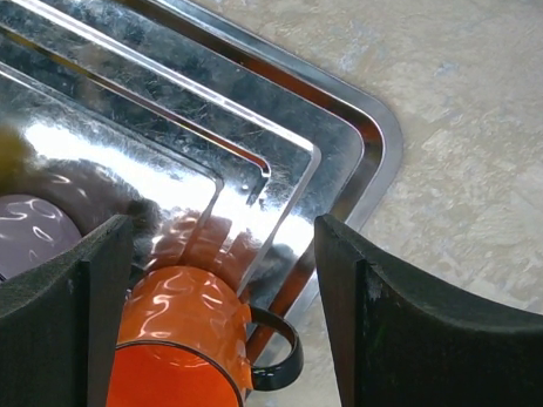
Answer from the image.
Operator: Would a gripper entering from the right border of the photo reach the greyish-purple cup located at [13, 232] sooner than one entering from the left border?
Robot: No
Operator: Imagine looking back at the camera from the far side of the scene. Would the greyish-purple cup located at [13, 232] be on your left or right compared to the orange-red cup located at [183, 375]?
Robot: Right
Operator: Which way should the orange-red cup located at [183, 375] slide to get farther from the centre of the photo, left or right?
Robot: Left
